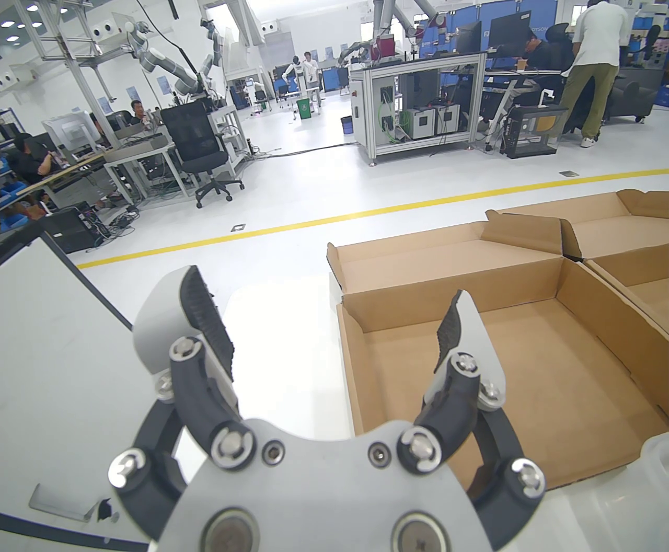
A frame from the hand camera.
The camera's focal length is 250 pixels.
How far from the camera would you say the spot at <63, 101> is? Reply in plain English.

The depth of the spot at <63, 101> is 3.54 meters.

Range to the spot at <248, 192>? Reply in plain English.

Seen from the camera, the spot at <248, 192> lies at a depth of 3.06 meters.

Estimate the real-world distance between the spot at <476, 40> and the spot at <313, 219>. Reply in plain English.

The spot at <313, 219> lies at a distance from the spot at <476, 40> of about 2.91 meters.

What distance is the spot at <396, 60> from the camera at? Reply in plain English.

The spot at <396, 60> is at a depth of 2.57 meters.

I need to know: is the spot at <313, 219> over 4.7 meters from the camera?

nope

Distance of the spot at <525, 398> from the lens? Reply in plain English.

In this image, the depth of the spot at <525, 398> is roughly 0.26 meters.

